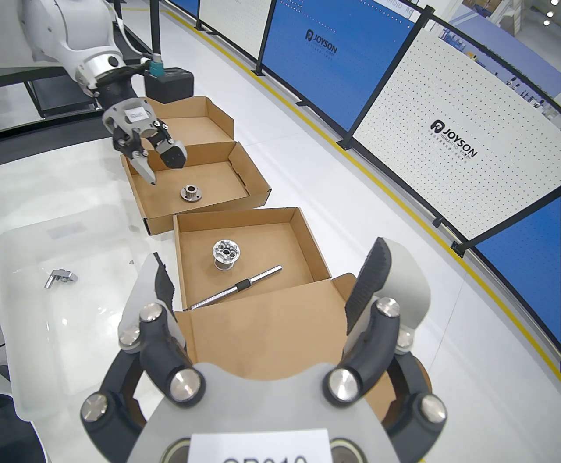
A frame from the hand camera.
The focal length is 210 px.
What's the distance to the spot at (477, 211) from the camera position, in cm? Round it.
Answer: 149 centimeters from the camera.
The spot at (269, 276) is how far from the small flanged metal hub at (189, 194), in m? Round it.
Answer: roughly 0.28 meters
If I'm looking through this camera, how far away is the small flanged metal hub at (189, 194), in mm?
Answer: 532 millimeters or so.
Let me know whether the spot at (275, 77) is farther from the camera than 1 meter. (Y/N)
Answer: Y
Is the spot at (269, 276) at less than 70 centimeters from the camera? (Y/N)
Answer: Y
